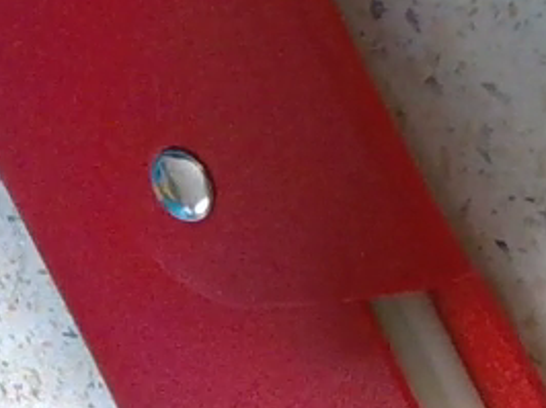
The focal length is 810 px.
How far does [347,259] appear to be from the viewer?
97 mm

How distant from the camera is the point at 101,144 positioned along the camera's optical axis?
0.123m

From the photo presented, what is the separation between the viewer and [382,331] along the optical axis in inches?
3.93

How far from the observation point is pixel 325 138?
0.305 ft

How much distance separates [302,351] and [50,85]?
5.6 cm

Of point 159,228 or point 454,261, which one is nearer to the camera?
point 454,261

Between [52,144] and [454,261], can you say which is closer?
[454,261]

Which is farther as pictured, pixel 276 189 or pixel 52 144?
pixel 52 144

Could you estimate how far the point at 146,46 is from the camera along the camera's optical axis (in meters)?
0.108

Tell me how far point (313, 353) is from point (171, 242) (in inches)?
1.05

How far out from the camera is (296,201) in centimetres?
9.9

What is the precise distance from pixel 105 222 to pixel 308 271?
0.135 feet

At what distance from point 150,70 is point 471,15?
1.70 inches

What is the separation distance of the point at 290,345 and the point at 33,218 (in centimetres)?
5.8

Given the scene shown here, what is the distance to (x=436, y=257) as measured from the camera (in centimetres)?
9.1

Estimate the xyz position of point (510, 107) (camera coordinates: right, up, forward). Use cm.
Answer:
(2.7, 1.1, 9.0)

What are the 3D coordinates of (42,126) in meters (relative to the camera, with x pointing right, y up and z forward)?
(-0.035, 0.012, 0.133)

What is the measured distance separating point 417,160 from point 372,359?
2.6 centimetres

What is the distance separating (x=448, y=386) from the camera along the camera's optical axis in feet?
0.325

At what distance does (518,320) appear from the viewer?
0.099 metres

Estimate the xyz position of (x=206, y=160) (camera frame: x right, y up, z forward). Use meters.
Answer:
(-0.008, 0.006, 0.107)
